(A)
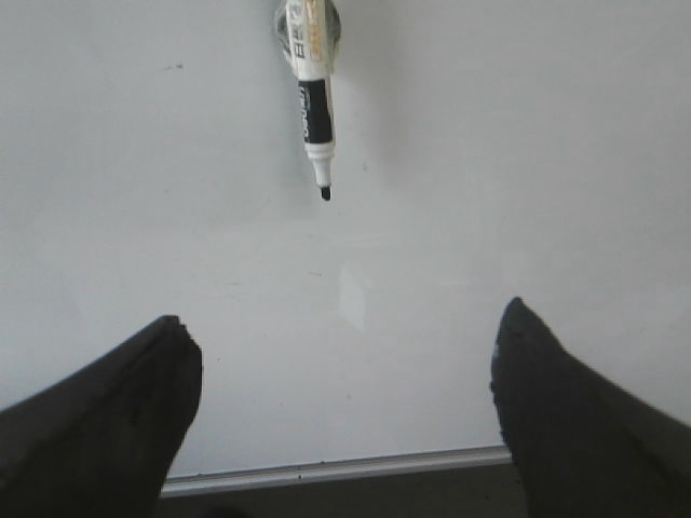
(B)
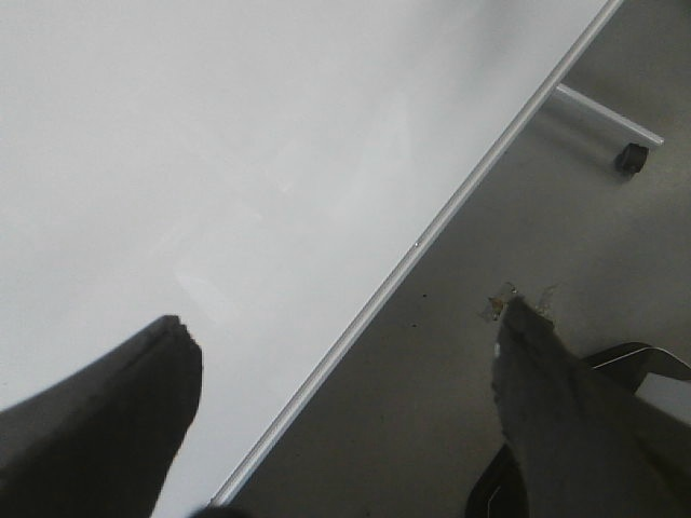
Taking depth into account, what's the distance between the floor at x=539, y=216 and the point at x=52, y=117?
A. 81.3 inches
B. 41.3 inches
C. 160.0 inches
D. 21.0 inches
B
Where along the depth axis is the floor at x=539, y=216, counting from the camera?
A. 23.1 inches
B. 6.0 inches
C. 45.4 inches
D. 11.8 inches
C
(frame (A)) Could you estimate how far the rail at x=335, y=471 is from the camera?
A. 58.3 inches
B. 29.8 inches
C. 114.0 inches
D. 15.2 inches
D
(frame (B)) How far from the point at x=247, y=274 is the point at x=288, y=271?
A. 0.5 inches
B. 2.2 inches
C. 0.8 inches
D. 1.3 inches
D
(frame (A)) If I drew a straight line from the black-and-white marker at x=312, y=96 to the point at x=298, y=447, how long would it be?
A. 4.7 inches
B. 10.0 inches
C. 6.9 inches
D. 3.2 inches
B
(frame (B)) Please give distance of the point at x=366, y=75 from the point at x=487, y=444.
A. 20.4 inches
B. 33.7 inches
B
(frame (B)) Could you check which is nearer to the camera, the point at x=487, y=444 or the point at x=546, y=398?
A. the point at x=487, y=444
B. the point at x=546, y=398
B
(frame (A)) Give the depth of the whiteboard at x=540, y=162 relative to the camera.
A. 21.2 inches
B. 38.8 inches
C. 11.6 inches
C
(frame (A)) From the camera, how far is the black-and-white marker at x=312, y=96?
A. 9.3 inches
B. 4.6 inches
A
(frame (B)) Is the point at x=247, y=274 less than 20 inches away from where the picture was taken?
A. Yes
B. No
A
